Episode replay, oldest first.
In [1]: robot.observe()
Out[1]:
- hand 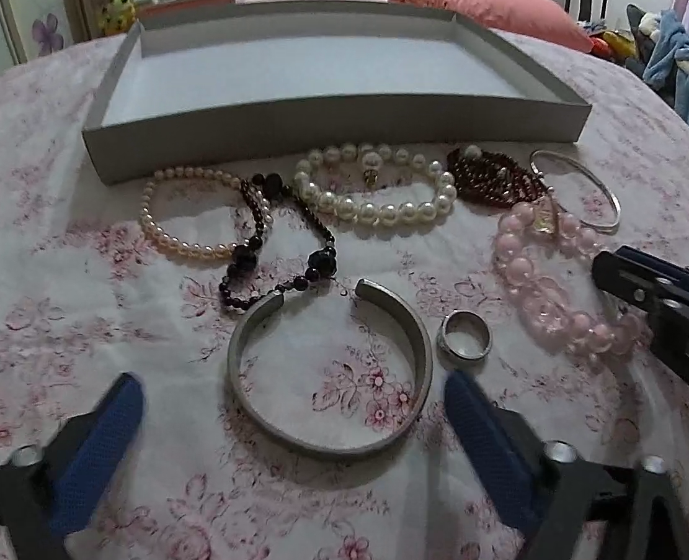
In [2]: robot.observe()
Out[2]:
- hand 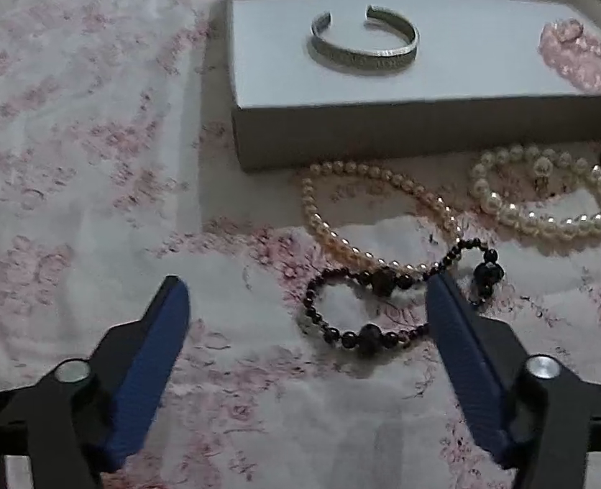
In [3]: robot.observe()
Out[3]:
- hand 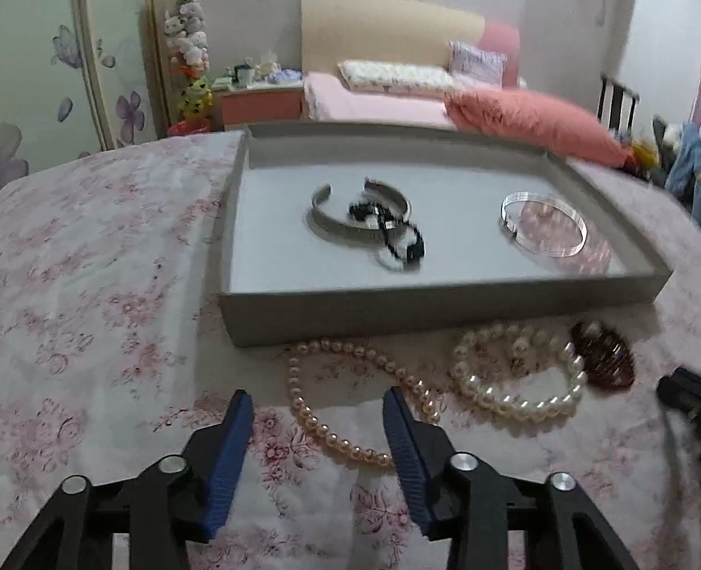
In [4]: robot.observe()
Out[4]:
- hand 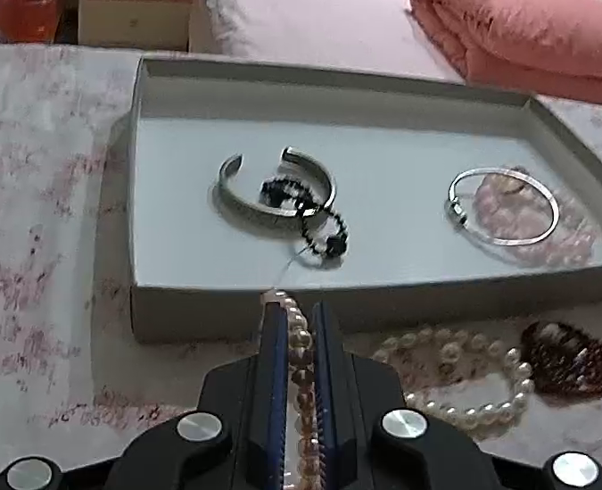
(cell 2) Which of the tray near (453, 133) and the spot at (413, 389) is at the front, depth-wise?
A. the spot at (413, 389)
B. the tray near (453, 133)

A

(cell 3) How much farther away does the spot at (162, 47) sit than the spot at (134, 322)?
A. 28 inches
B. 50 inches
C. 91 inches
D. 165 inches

B

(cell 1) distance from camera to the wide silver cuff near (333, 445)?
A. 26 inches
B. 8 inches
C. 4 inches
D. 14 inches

C

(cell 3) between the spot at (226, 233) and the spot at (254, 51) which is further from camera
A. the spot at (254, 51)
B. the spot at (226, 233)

A

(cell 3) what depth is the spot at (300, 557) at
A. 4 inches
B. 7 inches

A

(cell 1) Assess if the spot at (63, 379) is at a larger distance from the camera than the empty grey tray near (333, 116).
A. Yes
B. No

B

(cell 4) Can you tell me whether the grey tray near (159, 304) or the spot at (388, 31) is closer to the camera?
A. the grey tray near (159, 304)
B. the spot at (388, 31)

A

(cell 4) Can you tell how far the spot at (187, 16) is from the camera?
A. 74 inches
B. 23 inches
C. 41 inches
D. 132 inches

A

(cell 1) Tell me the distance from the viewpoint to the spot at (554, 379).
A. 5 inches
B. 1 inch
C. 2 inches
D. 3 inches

A

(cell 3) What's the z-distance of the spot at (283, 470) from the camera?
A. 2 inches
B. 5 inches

B

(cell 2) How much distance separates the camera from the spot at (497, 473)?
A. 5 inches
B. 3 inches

A

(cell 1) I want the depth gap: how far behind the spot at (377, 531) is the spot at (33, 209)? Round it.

2 inches

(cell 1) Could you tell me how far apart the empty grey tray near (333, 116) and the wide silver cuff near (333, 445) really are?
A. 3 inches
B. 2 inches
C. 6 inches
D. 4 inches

C

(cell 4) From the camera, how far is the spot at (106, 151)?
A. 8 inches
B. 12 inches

B

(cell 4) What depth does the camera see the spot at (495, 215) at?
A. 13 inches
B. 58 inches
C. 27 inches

A

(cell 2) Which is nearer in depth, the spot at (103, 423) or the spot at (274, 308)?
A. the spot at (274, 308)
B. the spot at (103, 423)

B

